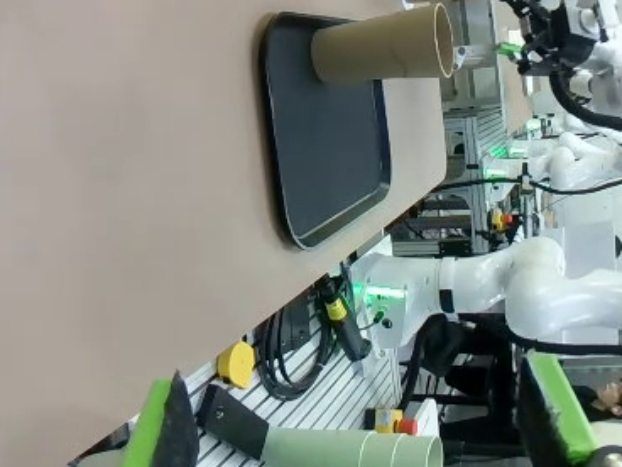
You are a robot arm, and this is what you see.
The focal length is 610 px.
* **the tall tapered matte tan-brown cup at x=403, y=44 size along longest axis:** 16.8cm
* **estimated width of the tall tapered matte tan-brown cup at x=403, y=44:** 6.8cm
